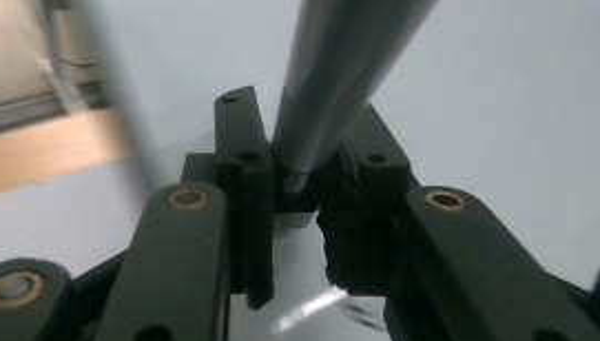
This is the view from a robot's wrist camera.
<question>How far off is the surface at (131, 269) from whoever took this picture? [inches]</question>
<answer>2.5</answer>
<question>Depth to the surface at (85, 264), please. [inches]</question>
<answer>9.7</answer>
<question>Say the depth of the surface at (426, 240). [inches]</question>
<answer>3.0</answer>
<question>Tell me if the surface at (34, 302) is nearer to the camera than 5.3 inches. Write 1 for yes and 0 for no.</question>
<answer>1</answer>
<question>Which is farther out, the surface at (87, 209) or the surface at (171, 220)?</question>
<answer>surface at (87, 209)</answer>
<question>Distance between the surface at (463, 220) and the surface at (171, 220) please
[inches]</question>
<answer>1.8</answer>
